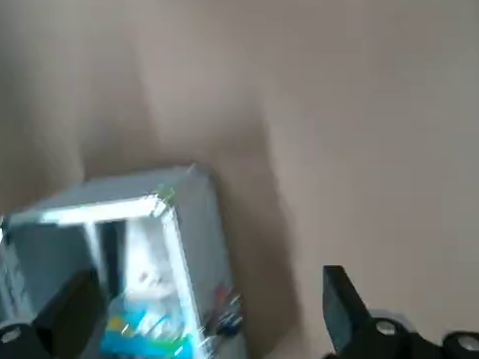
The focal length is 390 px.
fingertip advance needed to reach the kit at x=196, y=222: 17 cm
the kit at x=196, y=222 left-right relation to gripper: Left
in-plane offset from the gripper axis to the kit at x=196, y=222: Left by 3 cm and down by 4 cm
